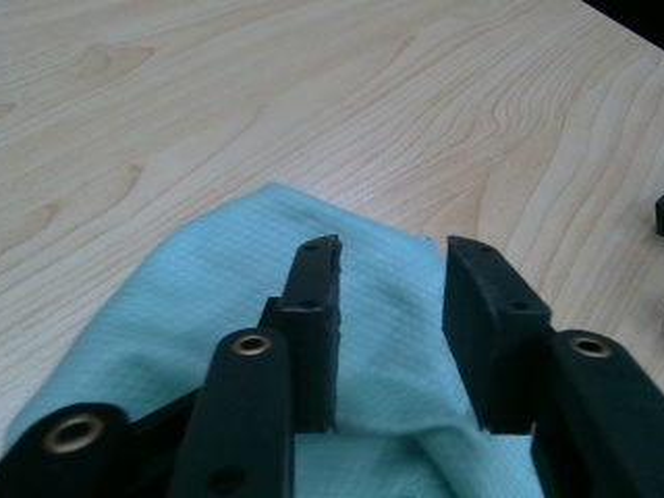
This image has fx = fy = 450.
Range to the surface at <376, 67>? ~24.6 cm
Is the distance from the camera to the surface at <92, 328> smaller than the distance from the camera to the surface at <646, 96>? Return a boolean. true
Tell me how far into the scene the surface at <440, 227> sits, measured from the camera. ~19.3 cm
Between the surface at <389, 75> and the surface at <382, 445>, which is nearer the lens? the surface at <382, 445>
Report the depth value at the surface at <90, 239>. ~16.5 cm
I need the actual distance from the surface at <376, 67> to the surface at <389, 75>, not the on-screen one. ~0.9 cm
